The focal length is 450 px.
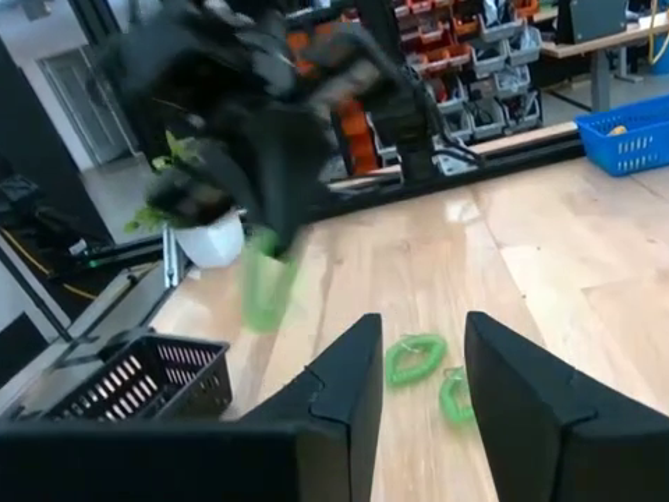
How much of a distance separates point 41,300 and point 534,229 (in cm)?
272.2

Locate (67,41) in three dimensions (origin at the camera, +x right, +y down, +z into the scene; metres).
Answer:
(-2.275, -1.799, 4.078)

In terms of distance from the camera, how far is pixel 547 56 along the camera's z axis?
2.030m

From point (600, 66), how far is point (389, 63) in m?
2.573

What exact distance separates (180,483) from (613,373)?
31.9 centimetres

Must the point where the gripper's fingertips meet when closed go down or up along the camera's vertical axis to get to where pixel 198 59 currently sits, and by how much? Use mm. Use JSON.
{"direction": "up", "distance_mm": 123}

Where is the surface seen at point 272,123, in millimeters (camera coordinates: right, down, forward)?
(-35, -73, 262)

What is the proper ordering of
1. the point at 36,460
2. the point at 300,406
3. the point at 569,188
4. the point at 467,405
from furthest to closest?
the point at 569,188 > the point at 467,405 > the point at 300,406 > the point at 36,460

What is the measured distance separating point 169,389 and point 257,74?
291 mm

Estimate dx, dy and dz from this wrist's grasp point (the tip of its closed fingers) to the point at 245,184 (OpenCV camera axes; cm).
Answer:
(-7.3, -5.9, 16.9)

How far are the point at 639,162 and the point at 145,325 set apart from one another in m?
0.622

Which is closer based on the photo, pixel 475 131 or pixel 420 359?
pixel 420 359

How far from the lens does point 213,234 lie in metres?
0.620

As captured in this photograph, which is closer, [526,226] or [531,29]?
[526,226]

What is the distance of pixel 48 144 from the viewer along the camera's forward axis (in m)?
2.736

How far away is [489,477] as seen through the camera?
24.9cm

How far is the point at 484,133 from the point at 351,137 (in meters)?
0.821

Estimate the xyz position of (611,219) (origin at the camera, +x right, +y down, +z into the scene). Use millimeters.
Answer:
(290, -33, 445)

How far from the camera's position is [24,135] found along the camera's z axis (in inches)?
102.02

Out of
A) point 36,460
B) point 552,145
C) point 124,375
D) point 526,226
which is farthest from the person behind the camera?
point 552,145

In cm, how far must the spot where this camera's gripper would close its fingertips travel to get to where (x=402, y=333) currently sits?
28.9

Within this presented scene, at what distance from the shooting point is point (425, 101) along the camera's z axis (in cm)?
61.0

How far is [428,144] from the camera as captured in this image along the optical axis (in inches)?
25.27

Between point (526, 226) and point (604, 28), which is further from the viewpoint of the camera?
point (604, 28)

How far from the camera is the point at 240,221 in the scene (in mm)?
659

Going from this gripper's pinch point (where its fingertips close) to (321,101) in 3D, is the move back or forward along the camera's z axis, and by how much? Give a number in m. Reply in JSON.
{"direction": "forward", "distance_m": 0.161}

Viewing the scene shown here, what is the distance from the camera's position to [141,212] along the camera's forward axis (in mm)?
621
